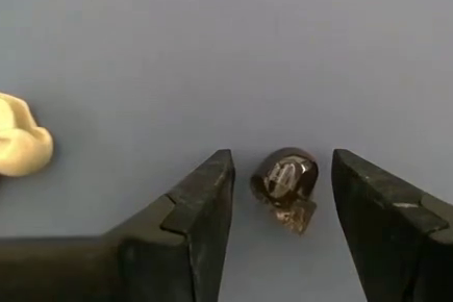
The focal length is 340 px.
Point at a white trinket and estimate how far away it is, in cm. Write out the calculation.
Position in the image: (13, 136)
Endpoints: (14, 176), (19, 98)
Size in pixels = √((19 − 14)² + (176 − 98)²) = 78 px
Real size ≈ 2.1 cm
Distance = focal length × real size / size in pixels = 340 × 2.1 / 78 = 9.2 cm
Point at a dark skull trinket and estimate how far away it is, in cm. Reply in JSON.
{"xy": [285, 185], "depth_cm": 10.0}
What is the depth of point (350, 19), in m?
0.117
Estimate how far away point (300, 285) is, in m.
0.108
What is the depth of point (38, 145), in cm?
8.8
